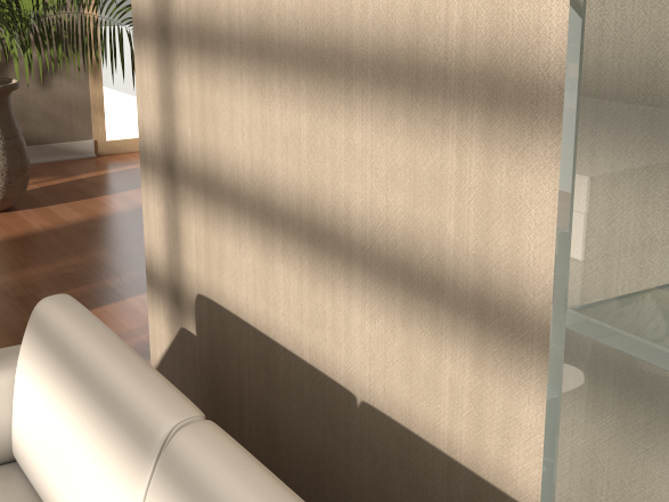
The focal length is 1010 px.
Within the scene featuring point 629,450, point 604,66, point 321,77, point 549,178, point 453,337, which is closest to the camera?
point 604,66

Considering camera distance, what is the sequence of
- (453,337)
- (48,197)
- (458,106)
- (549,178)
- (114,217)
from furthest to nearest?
(48,197), (114,217), (453,337), (458,106), (549,178)

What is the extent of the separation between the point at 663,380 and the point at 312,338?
1515mm

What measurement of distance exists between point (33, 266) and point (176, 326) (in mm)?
2384

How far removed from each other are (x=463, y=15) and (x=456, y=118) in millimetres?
153

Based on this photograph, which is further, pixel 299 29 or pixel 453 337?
pixel 299 29

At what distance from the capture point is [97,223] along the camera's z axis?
18.3ft

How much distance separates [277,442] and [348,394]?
0.37 meters

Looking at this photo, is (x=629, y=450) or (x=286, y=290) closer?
(x=629, y=450)

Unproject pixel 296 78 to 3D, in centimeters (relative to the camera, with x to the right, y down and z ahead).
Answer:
(-7, -33, 192)

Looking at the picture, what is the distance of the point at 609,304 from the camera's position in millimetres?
477

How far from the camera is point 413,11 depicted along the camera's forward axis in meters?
1.57

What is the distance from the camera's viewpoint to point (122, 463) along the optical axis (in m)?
1.66

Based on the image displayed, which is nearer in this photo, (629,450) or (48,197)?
(629,450)

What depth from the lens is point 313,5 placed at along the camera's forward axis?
1.82 metres

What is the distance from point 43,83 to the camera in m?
7.03

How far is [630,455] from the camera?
52cm

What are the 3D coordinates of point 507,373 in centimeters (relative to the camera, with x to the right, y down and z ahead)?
(26, 18, 151)

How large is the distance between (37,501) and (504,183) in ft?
3.84

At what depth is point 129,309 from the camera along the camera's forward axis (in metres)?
4.23

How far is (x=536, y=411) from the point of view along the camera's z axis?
147cm

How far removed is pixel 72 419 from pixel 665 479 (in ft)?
4.85

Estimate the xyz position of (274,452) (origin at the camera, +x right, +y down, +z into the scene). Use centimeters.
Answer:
(-13, 45, 226)
